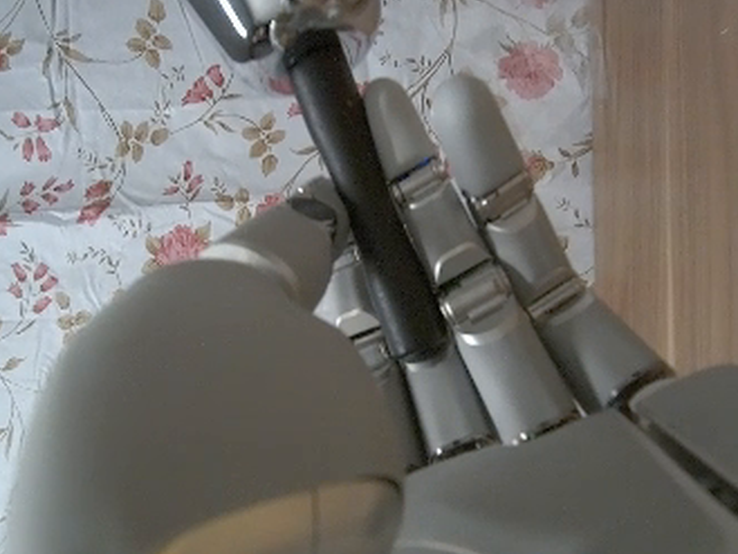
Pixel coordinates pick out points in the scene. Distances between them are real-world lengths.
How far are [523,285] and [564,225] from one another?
17.16 inches

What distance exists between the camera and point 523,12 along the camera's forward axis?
1.794 feet

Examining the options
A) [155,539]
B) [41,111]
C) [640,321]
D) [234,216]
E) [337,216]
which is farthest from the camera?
[41,111]

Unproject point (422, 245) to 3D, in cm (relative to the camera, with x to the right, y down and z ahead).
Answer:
(1.2, -0.6, 11.2)

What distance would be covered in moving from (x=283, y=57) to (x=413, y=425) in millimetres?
81

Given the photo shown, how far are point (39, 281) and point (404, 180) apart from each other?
0.620m

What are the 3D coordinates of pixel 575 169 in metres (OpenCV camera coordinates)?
(0.213, -0.100, 0.514)

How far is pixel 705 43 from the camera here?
29.3cm

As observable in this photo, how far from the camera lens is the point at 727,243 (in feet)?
0.874

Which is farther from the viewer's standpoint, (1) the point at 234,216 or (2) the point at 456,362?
(1) the point at 234,216

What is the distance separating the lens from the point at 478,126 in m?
0.110

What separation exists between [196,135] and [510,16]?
368 millimetres

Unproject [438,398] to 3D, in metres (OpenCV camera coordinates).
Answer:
(0.016, 0.025, 0.110)

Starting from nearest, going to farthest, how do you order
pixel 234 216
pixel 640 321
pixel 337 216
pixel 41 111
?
pixel 337 216
pixel 640 321
pixel 234 216
pixel 41 111

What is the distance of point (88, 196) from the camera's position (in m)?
0.608

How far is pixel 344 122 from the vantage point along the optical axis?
11.7 centimetres

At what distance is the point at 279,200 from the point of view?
1.828 ft

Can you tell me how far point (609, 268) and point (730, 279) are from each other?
7.74 inches

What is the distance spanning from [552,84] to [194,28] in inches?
16.08

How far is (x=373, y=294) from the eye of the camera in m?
0.117

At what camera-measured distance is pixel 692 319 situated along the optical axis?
30.3 centimetres

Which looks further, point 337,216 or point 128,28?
point 128,28

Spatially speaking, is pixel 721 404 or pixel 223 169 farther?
pixel 223 169
